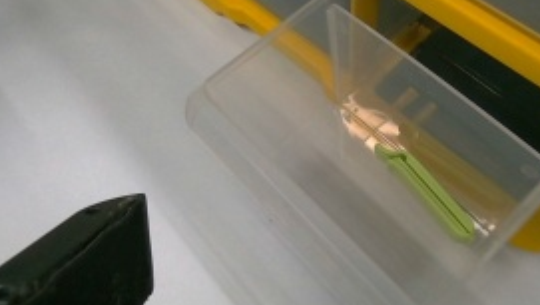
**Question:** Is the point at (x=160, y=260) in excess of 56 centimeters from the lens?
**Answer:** no

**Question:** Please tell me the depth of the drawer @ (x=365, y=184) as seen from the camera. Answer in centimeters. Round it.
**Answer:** 25

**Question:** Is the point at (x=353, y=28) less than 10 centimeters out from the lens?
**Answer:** no

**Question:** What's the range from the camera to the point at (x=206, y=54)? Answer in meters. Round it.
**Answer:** 0.32

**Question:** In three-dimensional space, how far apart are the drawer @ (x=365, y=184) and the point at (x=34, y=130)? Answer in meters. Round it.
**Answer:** 0.23

